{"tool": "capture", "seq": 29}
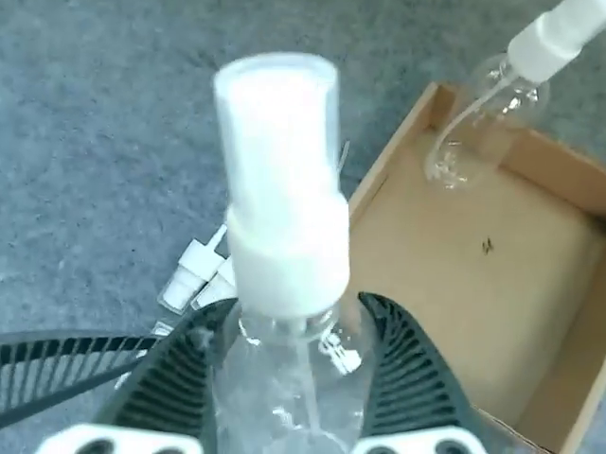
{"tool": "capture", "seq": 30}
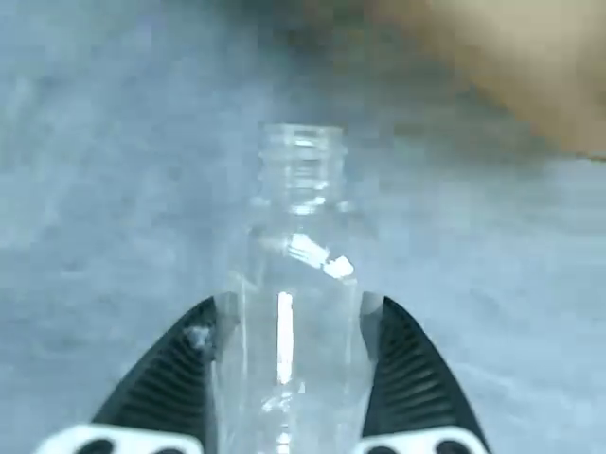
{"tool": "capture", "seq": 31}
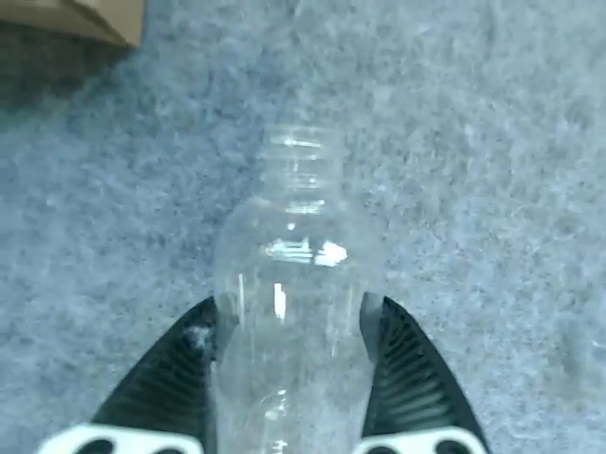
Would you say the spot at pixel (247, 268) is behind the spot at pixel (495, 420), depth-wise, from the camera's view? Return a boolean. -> false
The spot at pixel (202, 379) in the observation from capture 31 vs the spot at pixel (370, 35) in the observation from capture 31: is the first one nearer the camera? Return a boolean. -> true
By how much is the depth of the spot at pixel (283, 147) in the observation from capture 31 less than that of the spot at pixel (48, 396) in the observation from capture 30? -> 3.3 cm
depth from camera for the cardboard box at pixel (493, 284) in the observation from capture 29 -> 25.9 cm
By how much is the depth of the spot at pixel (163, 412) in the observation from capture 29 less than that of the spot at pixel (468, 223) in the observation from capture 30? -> 6.5 cm
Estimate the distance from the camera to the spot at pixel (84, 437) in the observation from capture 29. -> 7.1 cm
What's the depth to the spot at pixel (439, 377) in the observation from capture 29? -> 8.8 cm
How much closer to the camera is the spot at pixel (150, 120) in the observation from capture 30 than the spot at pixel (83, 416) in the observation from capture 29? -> 10.0 cm
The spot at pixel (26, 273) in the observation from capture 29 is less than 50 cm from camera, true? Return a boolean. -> true
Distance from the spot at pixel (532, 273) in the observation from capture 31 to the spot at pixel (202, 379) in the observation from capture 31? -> 11.2 cm
